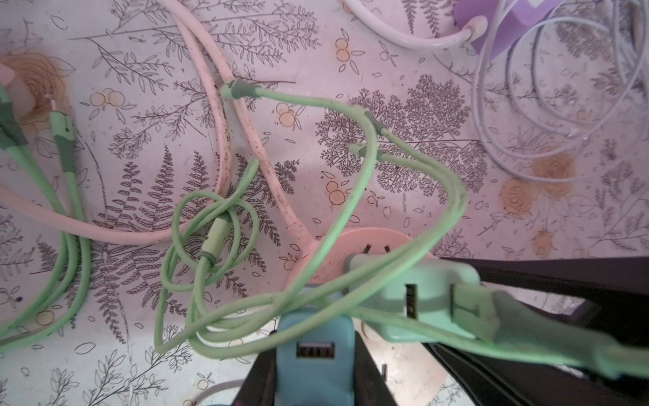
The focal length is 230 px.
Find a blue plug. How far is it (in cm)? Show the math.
Location: (314, 354)
Edge pixels: (276, 360), (353, 361)
Size in the image = √((353 - 276)² + (361 - 360)²) = 77 px
True size ≈ 2.4 cm
Depth = focal length · true size / size in the image = 230 · 2.4 / 77 = 7.2 cm
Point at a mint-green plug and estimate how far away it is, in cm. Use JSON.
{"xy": [421, 302], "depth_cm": 8.3}
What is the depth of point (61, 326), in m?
0.127
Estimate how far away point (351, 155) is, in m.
0.158
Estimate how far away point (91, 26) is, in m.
0.141
